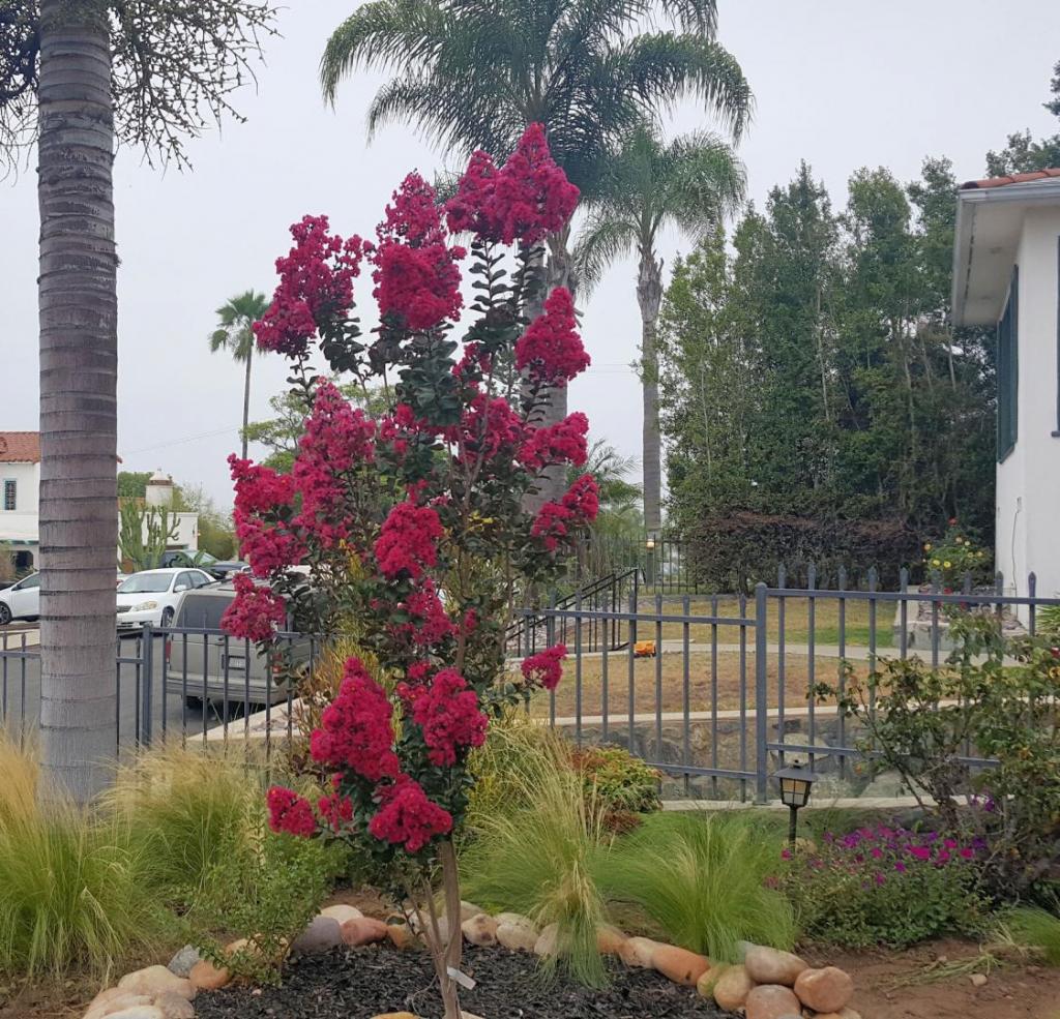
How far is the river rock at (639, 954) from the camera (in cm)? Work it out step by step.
Edges: (621, 945), (660, 945)
Physical size ~ 14.6 cm
Size in pixels = 660 - 621 = 39 px
Focal length ~ 1070 px
Distance = focal length * physical size / size in pixels = 1070 * 14.6 / 39 = 400.6 cm
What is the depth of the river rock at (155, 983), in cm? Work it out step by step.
Edges: (116, 984), (194, 991)
Physical size ~ 27.1 cm
Size in pixels = sqrt((194 - 116)**2 + (991 - 984)**2) = 78 px
Distance = focal length * physical size / size in pixels = 1070 * 27.1 / 78 = 371.8 cm
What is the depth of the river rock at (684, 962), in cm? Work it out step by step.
Edges: (654, 949), (707, 970)
Physical size ~ 20.7 cm
Size in pixels = sqrt((707 - 654)**2 + (970 - 949)**2) = 57 px
Distance = focal length * physical size / size in pixels = 1070 * 20.7 / 57 = 388.6 cm
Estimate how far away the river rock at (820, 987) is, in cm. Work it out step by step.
Edges: (793, 989), (853, 989)
Physical size ~ 20.2 cm
Size in pixels = 853 - 793 = 60 px
Distance = focal length * physical size / size in pixels = 1070 * 20.2 / 60 = 360.2 cm
